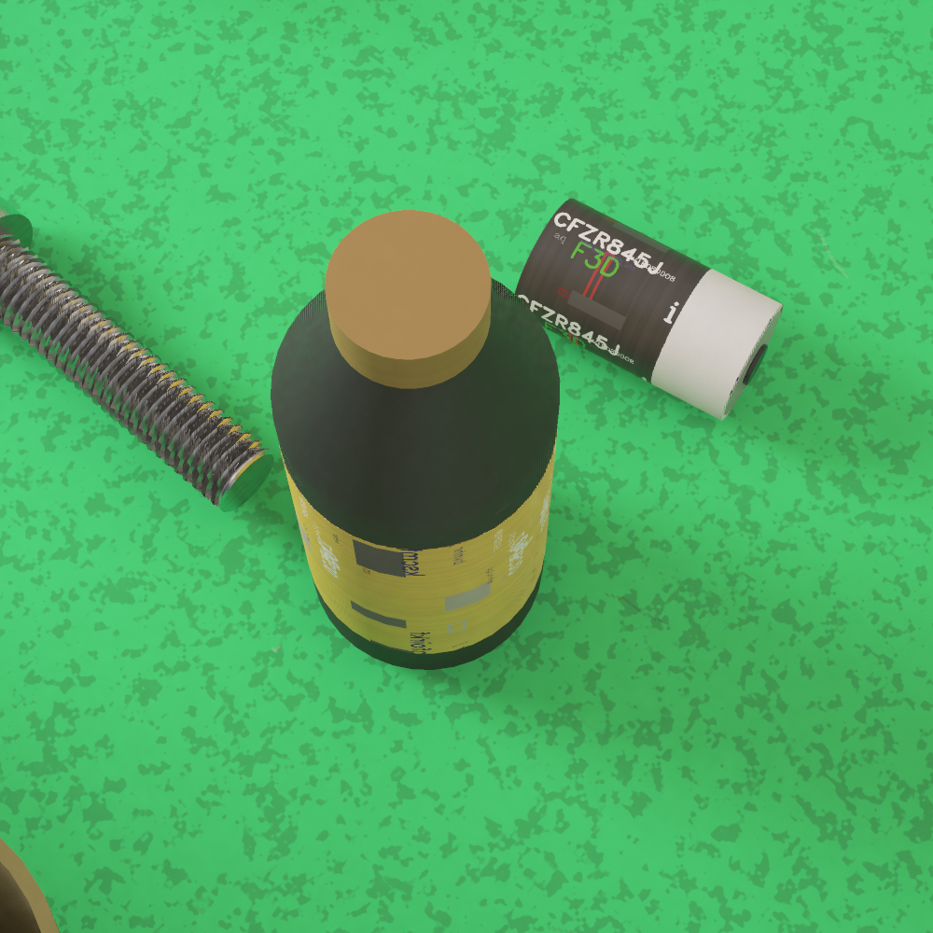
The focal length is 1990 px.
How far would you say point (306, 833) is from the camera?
47.8 centimetres

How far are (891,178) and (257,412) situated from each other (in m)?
0.183

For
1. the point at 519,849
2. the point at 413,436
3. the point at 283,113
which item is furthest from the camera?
the point at 283,113

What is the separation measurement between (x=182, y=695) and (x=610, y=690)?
105 millimetres

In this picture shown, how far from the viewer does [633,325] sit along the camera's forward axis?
0.494 meters

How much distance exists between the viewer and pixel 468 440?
38.1 centimetres

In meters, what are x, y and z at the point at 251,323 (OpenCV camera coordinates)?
(-0.057, -0.038, 0.527)

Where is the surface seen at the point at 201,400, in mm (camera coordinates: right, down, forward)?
(-66, -16, 497)

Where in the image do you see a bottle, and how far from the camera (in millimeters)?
(419, 442), 378 millimeters

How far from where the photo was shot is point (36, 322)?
1.647ft

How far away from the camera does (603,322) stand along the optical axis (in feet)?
1.632

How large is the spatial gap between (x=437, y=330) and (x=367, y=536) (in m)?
0.064

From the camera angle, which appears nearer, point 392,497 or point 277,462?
point 392,497

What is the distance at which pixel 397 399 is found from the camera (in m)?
0.371

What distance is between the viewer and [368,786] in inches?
18.97

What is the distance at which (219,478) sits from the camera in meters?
0.487

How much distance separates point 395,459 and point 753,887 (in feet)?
0.523

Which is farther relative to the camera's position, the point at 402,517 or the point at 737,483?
the point at 737,483
